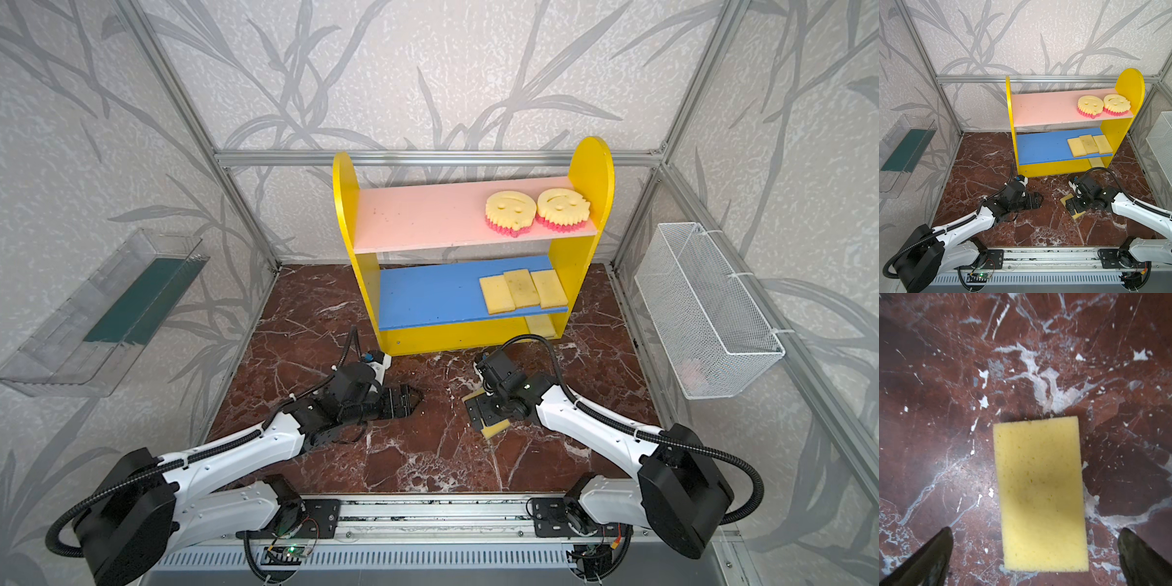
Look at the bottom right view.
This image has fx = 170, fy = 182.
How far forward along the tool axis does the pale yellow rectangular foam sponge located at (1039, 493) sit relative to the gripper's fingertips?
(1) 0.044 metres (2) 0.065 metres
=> 1
